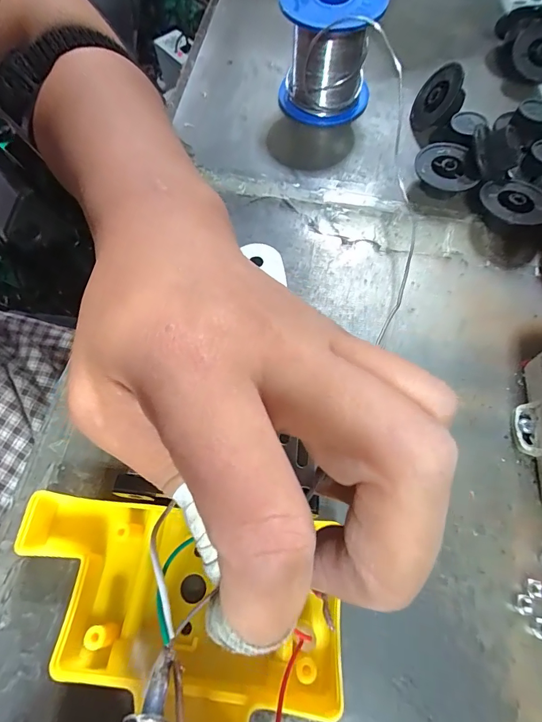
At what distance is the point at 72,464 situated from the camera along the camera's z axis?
183 millimetres

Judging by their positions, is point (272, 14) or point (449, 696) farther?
point (272, 14)

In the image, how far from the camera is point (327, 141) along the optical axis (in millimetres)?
261

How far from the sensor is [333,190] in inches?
9.52

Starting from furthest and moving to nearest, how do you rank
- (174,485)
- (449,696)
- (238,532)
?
(449,696) > (174,485) > (238,532)

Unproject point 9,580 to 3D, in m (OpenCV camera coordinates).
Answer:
(-0.110, 0.092, 0.164)

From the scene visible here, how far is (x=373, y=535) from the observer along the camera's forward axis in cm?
7.3

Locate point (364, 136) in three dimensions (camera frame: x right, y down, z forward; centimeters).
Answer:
(6.3, -15.2, 25.9)

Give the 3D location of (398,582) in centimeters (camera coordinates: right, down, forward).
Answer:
(2.3, 4.0, 7.2)

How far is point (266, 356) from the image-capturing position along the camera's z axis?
8.8 cm

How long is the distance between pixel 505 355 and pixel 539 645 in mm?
124

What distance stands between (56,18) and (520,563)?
340 millimetres

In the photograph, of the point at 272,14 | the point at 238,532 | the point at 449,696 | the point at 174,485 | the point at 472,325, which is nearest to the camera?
the point at 238,532

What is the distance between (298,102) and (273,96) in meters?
0.025

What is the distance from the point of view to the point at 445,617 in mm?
161

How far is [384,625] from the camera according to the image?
0.160m

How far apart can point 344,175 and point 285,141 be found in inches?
1.99

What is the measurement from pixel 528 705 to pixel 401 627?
0.169 feet

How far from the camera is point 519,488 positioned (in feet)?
0.583

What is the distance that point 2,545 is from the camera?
17.0 cm

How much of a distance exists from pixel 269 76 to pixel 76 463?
0.300 metres

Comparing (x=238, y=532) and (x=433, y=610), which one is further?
(x=433, y=610)
